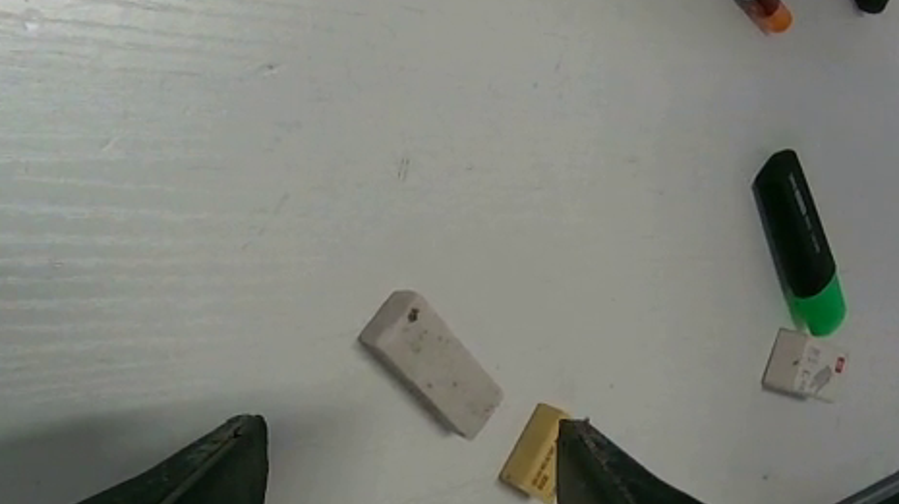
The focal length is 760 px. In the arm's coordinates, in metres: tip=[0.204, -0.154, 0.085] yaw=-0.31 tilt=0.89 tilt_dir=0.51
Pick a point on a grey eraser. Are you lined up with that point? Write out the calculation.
Grey eraser: at (405, 336)
Where the gripper would land if lowered vertically: (239, 353)
Gap right in the image ≈ 0.046 m
Gap up in the image ≈ -0.001 m
Image right, in the arm's axes = (cos(yaw), sin(yaw)) = (cos(-0.31), sin(-0.31)) = (0.952, -0.305)
Image up, in the arm's axes = (-sin(yaw), cos(yaw)) = (0.305, 0.952)
Move = gap right * image right + gap up * image up = 0.046 * (0.952, -0.305) + (-0.001) * (0.305, 0.952) = (0.043, -0.015) m
Target = tip + move = (0.204, -0.154) + (0.043, -0.015) = (0.247, -0.169) m
Distance to move = sqrt(0.043^2 + (-0.015)^2) = 0.046 m
Lined up (within 0.02 m)? 0.046 >= 0.02, so no
